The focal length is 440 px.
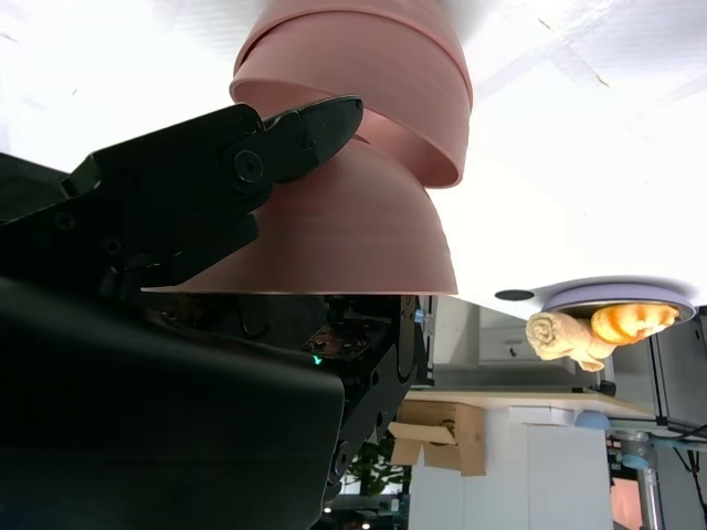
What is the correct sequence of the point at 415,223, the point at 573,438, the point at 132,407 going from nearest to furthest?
the point at 132,407, the point at 415,223, the point at 573,438

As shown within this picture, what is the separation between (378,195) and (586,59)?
0.187m

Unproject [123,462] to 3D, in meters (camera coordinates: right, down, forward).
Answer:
(-0.035, 0.029, 0.064)

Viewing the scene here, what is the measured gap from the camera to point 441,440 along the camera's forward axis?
6.074ft

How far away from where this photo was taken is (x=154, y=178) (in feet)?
0.261

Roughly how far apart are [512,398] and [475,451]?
46.8 centimetres

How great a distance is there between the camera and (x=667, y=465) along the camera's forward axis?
237.6cm

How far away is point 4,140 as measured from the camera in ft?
1.238

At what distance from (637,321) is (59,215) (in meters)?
0.626

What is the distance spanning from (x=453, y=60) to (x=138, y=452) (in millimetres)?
175

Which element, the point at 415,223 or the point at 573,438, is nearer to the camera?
the point at 415,223

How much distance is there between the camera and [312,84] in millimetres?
150

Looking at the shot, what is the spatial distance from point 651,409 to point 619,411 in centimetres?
14.4

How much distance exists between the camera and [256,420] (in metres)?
0.077

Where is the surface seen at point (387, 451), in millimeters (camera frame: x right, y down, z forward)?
(243, 1457, 3458)

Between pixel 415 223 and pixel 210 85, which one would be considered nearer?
pixel 415 223

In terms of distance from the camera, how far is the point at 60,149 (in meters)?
0.386

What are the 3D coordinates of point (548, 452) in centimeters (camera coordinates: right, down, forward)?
(77.0, 73.9, 173.4)

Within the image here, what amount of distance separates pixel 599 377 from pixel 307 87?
1.637m

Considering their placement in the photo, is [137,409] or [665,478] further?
[665,478]

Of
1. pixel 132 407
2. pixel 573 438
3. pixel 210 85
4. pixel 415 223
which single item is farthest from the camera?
pixel 573 438

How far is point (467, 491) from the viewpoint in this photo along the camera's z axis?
6.351 feet

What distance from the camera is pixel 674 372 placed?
1.588 meters
